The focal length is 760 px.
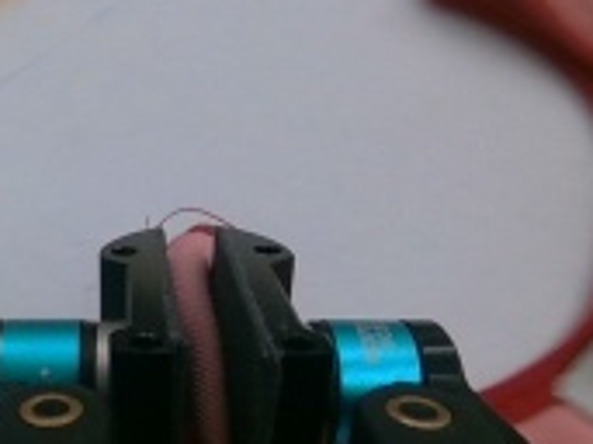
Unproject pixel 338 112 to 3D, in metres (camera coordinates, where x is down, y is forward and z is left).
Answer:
(-0.030, 0.222, -0.010)

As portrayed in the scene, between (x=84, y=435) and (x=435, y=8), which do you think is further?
(x=435, y=8)

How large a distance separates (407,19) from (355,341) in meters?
0.18

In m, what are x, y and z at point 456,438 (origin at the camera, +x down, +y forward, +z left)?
(0.020, 0.073, -0.014)

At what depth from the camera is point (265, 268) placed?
0.326 feet

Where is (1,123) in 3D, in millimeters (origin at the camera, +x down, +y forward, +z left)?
(-27, 195, 79)

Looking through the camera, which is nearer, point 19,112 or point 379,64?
point 19,112

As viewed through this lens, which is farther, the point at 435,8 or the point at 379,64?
the point at 435,8

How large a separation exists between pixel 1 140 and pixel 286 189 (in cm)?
7.6

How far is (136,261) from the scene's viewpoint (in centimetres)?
9.9

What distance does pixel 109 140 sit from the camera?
0.20 meters

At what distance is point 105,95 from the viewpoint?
0.685 feet

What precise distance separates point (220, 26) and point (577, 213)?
0.11 m

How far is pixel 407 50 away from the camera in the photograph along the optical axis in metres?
0.24

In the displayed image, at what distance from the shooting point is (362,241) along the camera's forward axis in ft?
0.64

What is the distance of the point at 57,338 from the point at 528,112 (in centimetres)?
18.3

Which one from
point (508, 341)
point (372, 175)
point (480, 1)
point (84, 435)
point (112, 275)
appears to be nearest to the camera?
point (84, 435)

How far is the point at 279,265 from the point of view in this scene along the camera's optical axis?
0.10m

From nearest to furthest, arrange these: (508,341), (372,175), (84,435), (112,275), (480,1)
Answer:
(84,435)
(112,275)
(508,341)
(372,175)
(480,1)

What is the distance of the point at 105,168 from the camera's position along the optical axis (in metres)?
0.19

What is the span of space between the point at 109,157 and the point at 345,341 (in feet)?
0.40

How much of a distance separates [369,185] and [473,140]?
0.04m

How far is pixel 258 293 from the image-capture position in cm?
9.3
